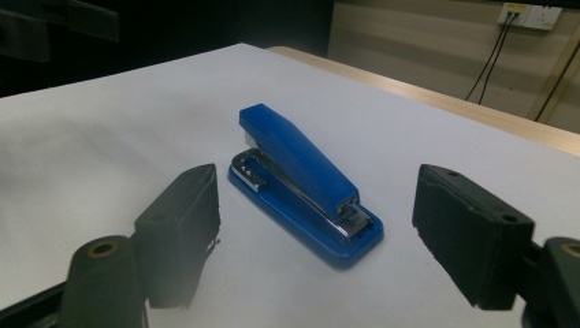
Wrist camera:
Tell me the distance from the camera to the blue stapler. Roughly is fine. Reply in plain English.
220 mm.
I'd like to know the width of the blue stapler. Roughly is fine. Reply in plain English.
About 59 mm, judging by the image.
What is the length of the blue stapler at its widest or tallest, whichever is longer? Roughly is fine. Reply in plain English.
Approximately 125 mm.
